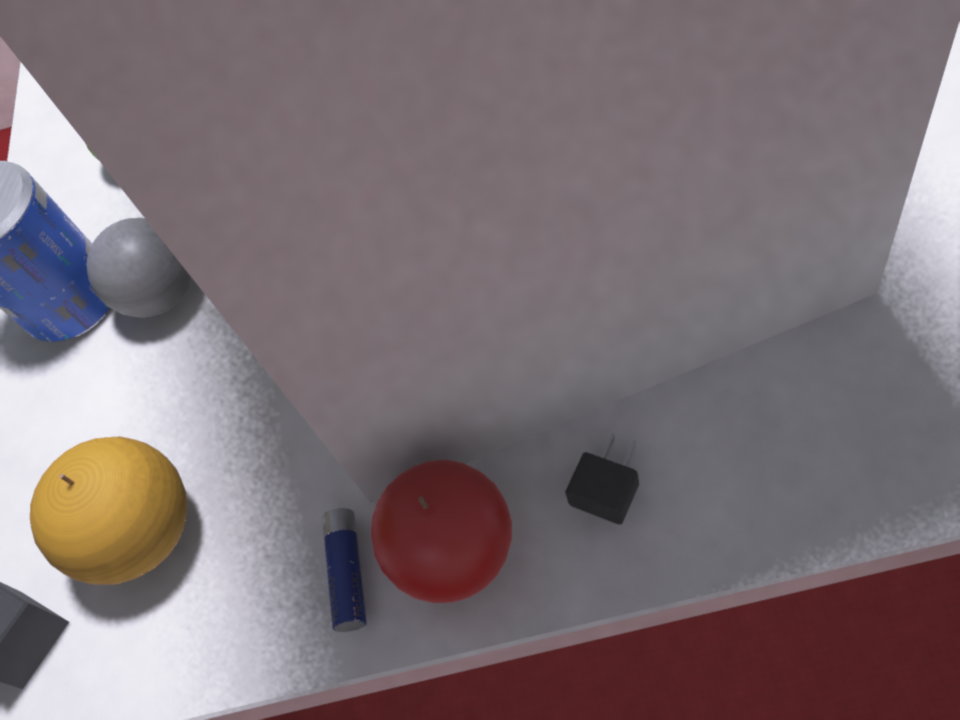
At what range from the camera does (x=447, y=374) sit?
45.5 centimetres

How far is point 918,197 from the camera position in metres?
0.567

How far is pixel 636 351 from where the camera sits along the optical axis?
499 mm

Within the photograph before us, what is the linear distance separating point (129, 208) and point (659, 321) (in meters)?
0.431

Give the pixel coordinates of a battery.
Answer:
(343, 570)

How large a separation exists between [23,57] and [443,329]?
0.213m

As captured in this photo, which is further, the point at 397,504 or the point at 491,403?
the point at 491,403

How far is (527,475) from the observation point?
0.525 metres

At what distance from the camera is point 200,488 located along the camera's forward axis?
0.563 m

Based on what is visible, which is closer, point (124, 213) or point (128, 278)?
point (128, 278)

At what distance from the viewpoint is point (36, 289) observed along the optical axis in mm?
594

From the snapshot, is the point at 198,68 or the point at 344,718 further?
the point at 344,718

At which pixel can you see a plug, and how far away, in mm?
(603, 485), 490 mm

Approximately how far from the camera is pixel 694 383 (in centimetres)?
53.3

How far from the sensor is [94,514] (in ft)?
1.586

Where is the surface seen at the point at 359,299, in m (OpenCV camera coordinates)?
(-0.051, -0.025, 0.386)

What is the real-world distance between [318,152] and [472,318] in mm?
130

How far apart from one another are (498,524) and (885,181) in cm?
25.3

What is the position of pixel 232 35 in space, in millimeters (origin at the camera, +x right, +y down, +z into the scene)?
(-73, -96, 271)
